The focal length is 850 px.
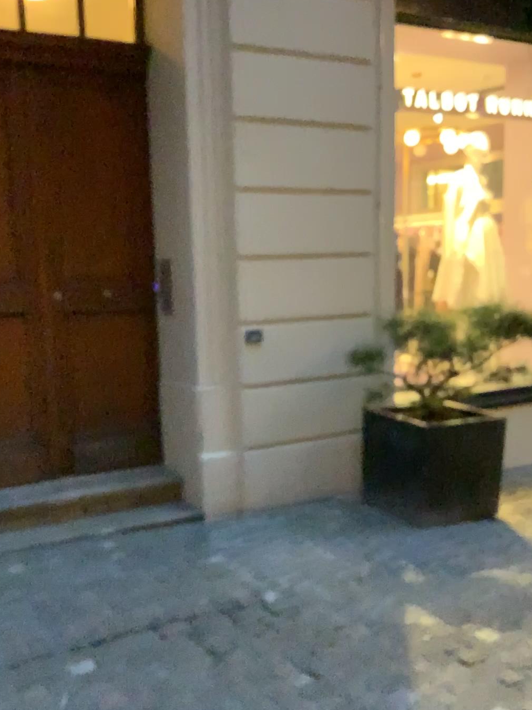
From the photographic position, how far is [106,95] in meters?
5.04

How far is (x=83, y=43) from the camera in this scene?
4875 mm

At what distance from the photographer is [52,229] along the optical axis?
492cm

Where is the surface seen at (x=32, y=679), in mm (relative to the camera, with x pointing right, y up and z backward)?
(-826, -1144, -2922)

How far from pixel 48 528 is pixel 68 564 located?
1.82 feet

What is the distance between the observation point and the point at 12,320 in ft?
15.8

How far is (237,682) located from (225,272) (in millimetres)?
2608

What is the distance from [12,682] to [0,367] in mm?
2281

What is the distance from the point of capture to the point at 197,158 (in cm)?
477

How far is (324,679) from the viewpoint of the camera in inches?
112

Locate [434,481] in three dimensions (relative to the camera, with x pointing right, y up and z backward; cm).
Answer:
(96, -72, -482)

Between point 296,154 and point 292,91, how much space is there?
357 mm

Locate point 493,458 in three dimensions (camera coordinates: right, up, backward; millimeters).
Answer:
(1334, -605, -4953)

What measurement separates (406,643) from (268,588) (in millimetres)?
838

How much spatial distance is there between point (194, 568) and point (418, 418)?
62.9 inches

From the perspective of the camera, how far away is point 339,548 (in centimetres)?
440

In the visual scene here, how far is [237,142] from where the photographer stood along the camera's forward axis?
4.87 m

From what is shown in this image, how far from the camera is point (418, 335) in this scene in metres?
4.93
